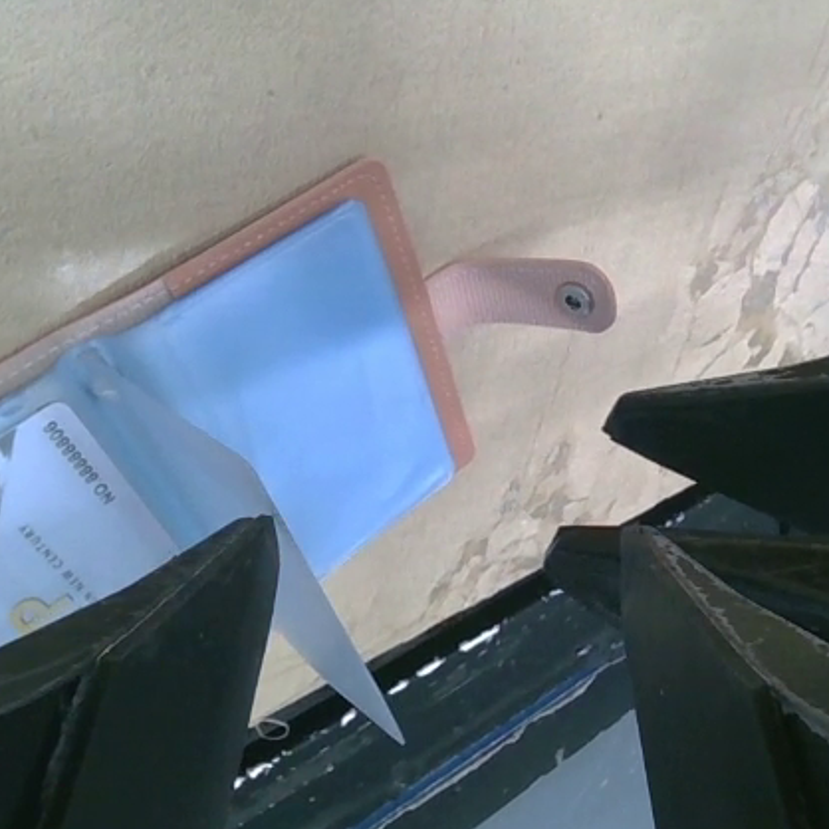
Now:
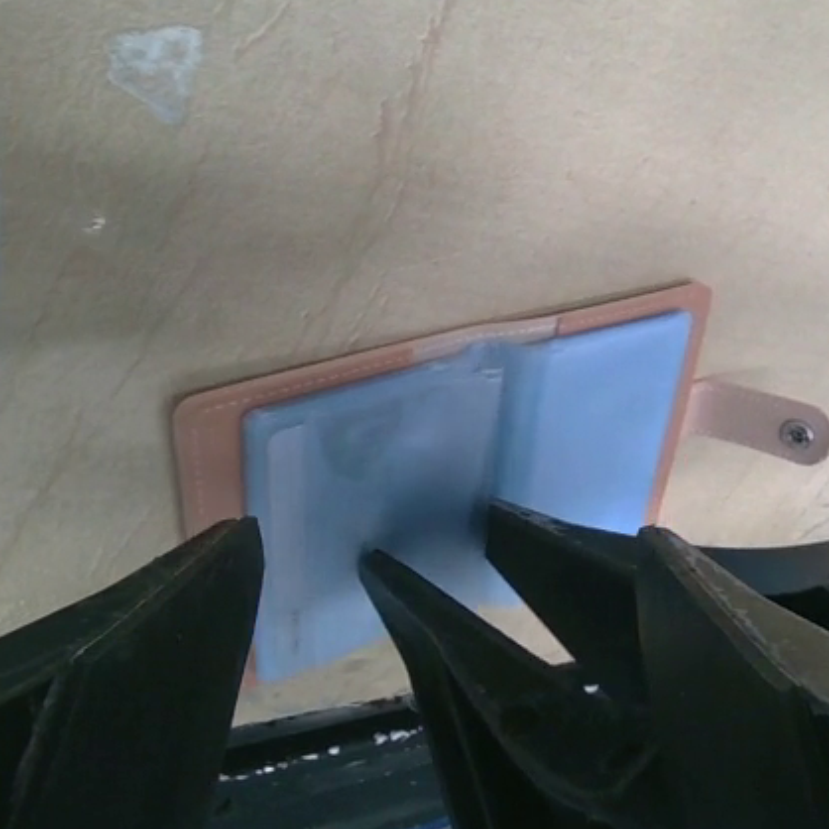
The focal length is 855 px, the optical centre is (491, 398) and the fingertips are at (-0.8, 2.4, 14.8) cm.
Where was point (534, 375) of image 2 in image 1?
[166, 361]
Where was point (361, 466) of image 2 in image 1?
out of view
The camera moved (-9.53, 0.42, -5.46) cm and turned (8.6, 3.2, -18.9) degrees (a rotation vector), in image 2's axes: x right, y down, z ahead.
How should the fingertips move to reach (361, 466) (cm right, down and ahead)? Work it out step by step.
Match in image 1: out of view, so can't triangulate
Estimated depth ≈ 21.7 cm
Right of the camera = (x − centre x) × depth ÷ focal length = (361 − 491) × 21.7 ÷ 855 = -3.3 cm
Down from the camera = (y − centre y) × depth ÷ focal length = (466 − 398) × 21.7 ÷ 855 = 1.7 cm
From the fingertips = (right, down, depth) − fingertips = (-3.3, 1.7, 21.7) − (-0.8, 2.4, 14.8) = (-2.5, -0.7, 6.9) cm
Between the fingers? no
